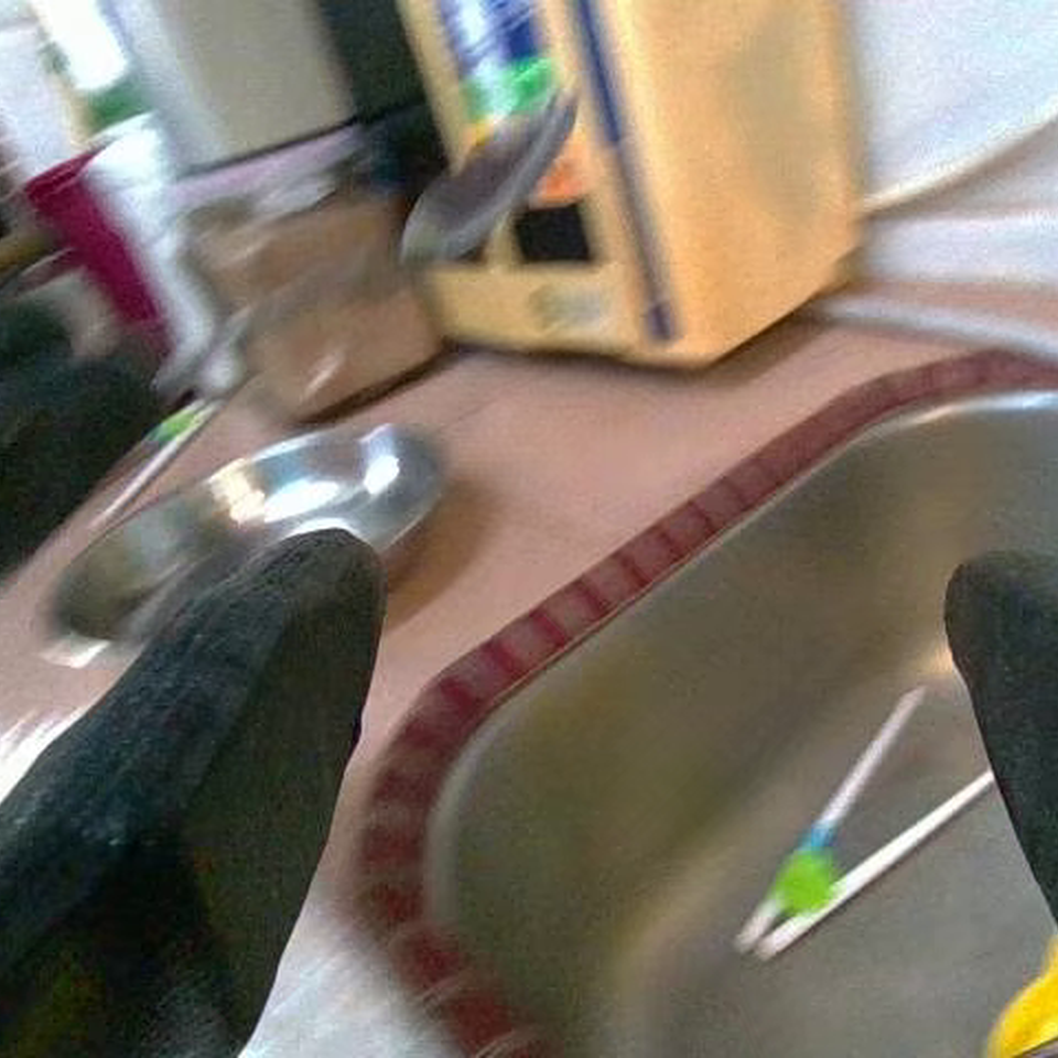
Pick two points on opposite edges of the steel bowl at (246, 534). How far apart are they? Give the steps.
Physical size ≈ 15.8 cm
Opposite edges: (58, 585), (441, 482)
Apparent size = sqrt((441 - 58)^2 + (585 - 482)^2) = 397 px
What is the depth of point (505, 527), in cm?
36.0
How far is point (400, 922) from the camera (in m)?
0.21
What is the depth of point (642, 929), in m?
0.34
